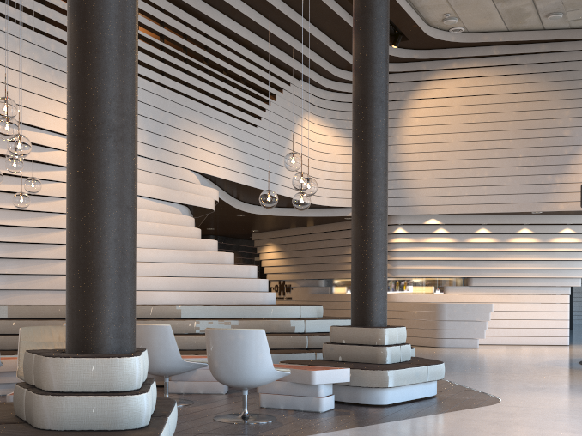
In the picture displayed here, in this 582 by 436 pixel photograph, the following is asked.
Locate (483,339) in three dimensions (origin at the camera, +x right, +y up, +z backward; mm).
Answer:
(4138, -2625, -16441)

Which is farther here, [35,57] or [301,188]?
[35,57]

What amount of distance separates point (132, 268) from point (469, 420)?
11.5ft

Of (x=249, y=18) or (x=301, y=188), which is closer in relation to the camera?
(x=301, y=188)

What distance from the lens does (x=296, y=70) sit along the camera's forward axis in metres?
14.5

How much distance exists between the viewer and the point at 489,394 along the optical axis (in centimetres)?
796

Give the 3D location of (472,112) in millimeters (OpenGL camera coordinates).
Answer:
(3594, 2077, -15711)

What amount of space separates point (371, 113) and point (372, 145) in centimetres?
33

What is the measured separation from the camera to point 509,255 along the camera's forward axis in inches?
641

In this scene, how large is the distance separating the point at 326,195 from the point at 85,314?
1209 centimetres

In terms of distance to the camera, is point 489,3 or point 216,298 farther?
point 489,3

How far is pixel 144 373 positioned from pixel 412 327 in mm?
12451

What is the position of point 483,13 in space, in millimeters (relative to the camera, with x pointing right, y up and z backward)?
(3441, 3643, -14403)

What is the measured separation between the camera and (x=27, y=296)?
8.63 m

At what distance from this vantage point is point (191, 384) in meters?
7.70

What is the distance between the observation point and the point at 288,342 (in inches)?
357

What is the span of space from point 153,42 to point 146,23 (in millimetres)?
273

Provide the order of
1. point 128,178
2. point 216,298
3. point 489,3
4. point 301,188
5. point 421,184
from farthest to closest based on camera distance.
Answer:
1. point 421,184
2. point 489,3
3. point 216,298
4. point 301,188
5. point 128,178

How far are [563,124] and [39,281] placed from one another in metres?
10.9

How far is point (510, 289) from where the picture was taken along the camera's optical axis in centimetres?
1656

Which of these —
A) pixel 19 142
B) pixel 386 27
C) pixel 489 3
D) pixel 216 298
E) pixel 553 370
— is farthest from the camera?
pixel 489 3

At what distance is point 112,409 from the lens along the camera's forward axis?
3540 millimetres

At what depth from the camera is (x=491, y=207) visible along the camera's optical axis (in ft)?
50.6
